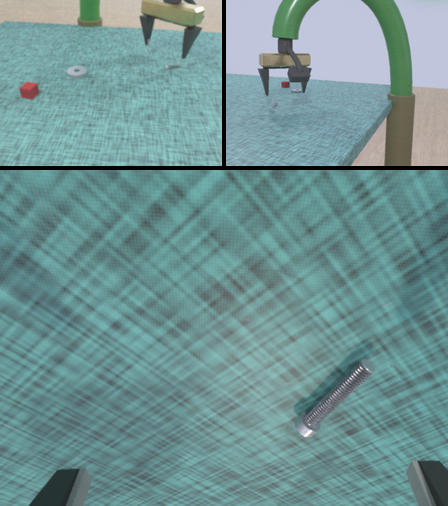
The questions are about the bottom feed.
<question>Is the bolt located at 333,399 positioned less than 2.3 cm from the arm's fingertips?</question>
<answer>no</answer>
